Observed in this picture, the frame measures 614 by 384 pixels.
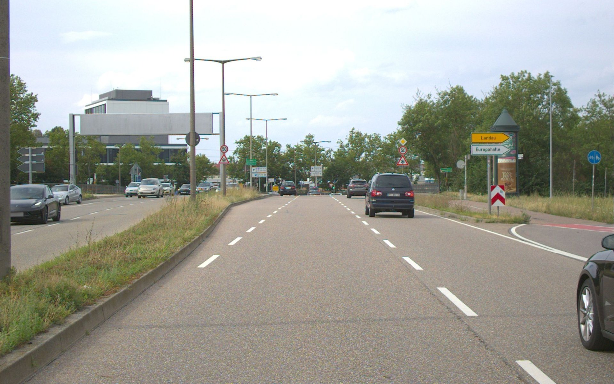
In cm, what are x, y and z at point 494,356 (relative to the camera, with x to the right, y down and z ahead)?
(161, 141, 930)

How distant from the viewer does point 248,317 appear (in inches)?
460

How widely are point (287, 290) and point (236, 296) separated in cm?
104

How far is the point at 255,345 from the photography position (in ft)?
32.2

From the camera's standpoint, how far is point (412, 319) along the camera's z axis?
1167 cm

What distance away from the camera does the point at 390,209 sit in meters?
42.3

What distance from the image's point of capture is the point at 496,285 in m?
15.4

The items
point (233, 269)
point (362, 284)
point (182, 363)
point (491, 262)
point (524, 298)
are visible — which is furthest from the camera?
point (491, 262)

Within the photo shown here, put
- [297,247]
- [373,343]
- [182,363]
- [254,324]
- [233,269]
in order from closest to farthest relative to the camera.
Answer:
[182,363] → [373,343] → [254,324] → [233,269] → [297,247]

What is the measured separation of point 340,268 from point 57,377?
33.7ft

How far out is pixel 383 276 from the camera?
1655 cm

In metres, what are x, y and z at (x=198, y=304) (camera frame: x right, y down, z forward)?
(-1.24, 1.35, 12.75)

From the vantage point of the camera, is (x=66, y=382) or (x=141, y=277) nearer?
(x=66, y=382)

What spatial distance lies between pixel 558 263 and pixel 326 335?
1033 centimetres

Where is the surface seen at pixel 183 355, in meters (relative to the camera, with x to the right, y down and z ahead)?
(-1.03, 1.41, 9.29)

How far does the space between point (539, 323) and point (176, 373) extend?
4603mm

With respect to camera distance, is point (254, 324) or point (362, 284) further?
point (362, 284)

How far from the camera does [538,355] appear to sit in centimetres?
937

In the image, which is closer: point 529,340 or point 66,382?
point 66,382

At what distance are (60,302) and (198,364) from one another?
63.5 inches

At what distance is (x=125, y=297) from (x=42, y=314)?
2.76 metres

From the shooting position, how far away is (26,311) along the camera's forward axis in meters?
8.84

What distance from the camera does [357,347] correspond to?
31.8ft
